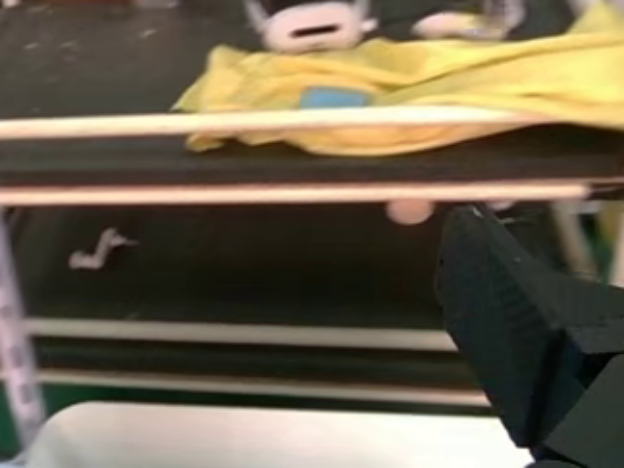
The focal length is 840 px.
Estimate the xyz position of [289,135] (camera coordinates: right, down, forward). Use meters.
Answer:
(-0.033, -0.133, 1.156)

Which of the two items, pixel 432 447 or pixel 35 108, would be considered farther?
pixel 35 108

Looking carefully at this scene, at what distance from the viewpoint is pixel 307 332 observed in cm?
138.8

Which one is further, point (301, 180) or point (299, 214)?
point (299, 214)

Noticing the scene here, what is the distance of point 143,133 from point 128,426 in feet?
1.66

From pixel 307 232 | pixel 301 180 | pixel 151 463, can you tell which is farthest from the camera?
pixel 307 232

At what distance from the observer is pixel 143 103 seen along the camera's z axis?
4.134ft

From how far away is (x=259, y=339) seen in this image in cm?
139.1

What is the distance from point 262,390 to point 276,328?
11.0 centimetres

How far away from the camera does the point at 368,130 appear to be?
1148 millimetres

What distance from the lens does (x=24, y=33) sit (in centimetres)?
153.1

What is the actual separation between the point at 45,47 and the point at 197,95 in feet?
1.32

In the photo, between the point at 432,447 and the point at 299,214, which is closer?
the point at 432,447

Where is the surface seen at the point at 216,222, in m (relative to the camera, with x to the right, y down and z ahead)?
(-0.185, -0.022, 1.614)

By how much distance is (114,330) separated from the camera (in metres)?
1.38

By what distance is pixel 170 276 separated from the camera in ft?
4.88

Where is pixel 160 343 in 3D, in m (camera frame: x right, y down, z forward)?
(-0.256, 0.187, 1.410)

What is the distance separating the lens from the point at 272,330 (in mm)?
1392

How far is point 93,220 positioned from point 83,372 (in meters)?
0.33

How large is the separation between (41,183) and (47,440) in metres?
0.49

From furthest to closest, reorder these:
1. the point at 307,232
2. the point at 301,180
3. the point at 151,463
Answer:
1. the point at 307,232
2. the point at 301,180
3. the point at 151,463

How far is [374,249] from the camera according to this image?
157.0cm

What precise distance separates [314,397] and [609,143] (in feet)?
1.92
